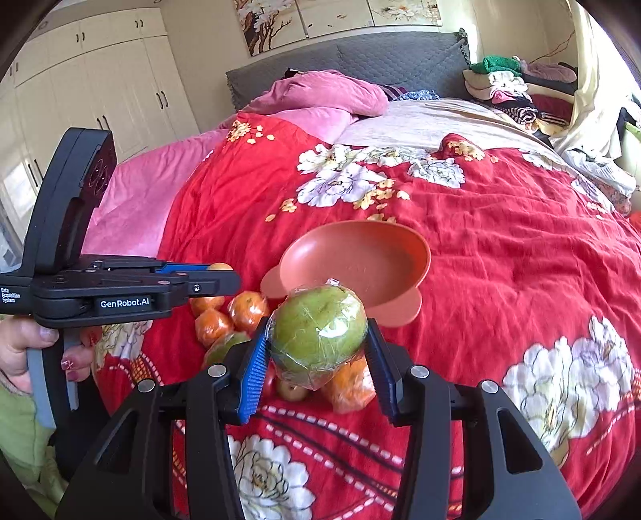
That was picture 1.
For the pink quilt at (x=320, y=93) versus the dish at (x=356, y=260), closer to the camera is the dish.
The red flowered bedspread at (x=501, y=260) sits 21.3 centimetres from the camera.
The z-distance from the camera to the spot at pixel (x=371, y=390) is 14.9 centimetres.
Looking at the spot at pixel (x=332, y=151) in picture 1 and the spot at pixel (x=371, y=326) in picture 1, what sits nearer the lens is the spot at pixel (x=371, y=326) in picture 1.
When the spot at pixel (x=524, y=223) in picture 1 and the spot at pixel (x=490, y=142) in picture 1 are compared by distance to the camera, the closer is the spot at pixel (x=524, y=223) in picture 1.
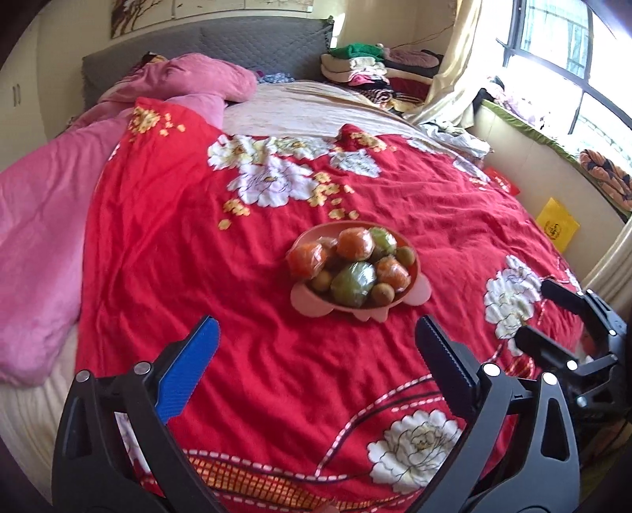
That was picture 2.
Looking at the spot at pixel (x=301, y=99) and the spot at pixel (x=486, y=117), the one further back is the spot at pixel (x=486, y=117).
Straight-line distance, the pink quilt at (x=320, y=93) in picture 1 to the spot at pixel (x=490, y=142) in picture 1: 62.6 centimetres.
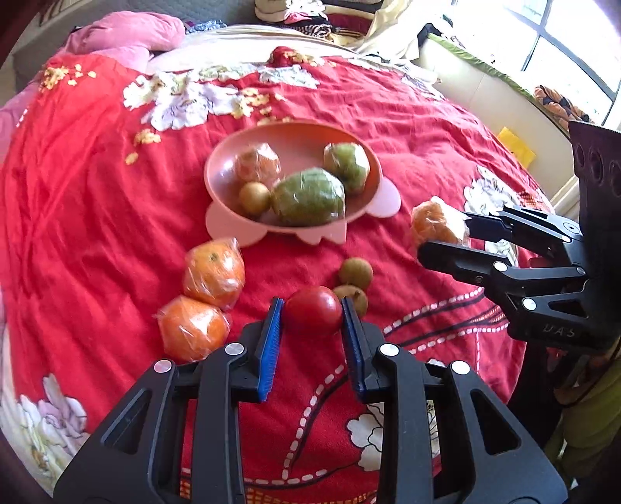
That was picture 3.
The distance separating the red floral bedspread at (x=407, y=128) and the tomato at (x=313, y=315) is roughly 30.2 centimetres.
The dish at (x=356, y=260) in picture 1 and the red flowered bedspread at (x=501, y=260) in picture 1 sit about 16.6 centimetres from each other.
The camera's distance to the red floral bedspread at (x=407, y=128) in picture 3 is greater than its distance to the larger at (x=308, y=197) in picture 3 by 12.5 centimetres.
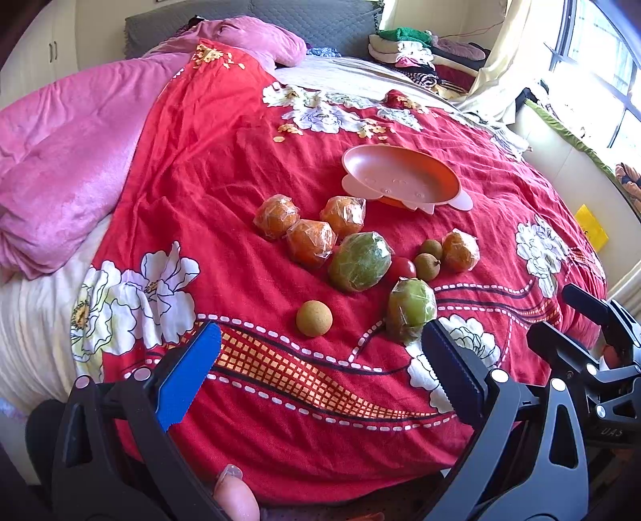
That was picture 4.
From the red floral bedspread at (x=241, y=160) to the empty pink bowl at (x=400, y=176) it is 21.5 centimetres.
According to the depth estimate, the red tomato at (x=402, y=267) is 20.9 centimetres from the camera.
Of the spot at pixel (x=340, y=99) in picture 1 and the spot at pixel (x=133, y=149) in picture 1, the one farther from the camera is the spot at pixel (x=133, y=149) in picture 1.
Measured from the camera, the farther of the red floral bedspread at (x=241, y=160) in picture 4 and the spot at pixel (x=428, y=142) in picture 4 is the spot at pixel (x=428, y=142) in picture 4.
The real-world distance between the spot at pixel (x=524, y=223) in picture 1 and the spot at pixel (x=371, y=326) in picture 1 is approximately 28.1 centimetres.
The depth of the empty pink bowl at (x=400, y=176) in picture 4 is 31.1 centimetres.
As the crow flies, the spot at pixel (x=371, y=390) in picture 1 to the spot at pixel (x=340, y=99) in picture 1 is 98.7 centimetres.
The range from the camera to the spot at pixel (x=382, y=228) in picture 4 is 24.6 centimetres.
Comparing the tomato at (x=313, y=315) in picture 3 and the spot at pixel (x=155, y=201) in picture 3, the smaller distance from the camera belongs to the tomato at (x=313, y=315) in picture 3.
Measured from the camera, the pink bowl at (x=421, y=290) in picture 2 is 25.8 centimetres away.
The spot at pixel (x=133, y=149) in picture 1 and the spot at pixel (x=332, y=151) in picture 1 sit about 230.1 centimetres from each other.
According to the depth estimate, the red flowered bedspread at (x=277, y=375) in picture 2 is 19.7 centimetres from the camera.
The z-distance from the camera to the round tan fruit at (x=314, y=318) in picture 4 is 16.6 centimetres.
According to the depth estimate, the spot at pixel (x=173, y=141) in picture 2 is 33.4 centimetres from the camera.
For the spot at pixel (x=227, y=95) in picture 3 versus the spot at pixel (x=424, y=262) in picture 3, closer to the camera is the spot at pixel (x=424, y=262) in picture 3.
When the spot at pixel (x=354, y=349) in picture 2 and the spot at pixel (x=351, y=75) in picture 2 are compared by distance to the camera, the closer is the spot at pixel (x=354, y=349) in picture 2.
